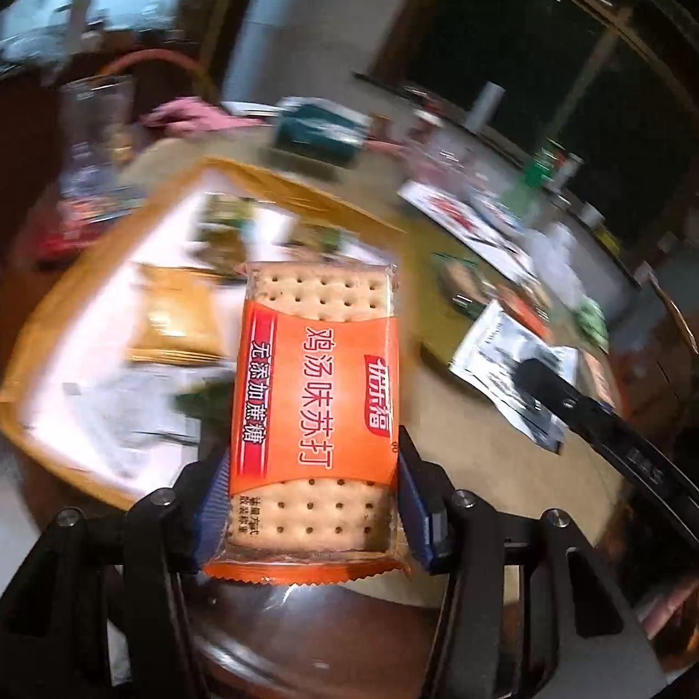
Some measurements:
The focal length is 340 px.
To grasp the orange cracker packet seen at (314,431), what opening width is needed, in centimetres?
5.3
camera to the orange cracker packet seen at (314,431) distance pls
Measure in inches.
4.0
